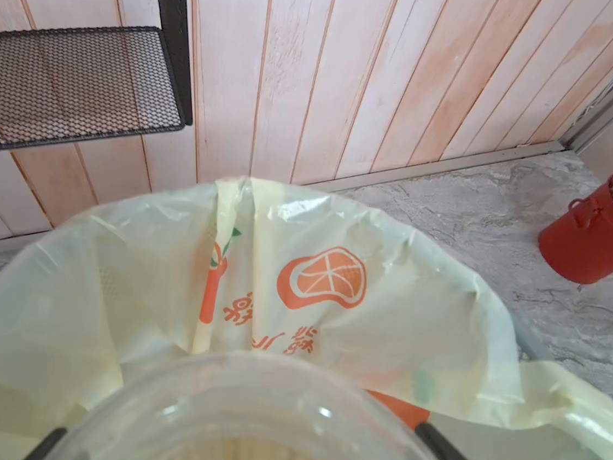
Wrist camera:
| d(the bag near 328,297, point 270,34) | 0.273 m |
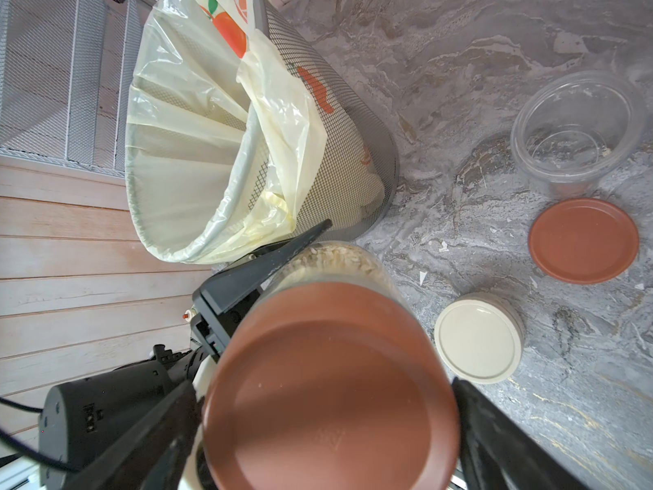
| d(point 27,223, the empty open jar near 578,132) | 0.875 m |
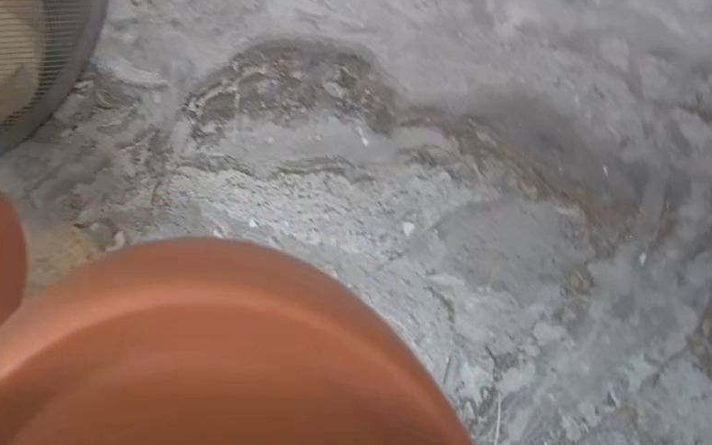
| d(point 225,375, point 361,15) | 0.294 m |
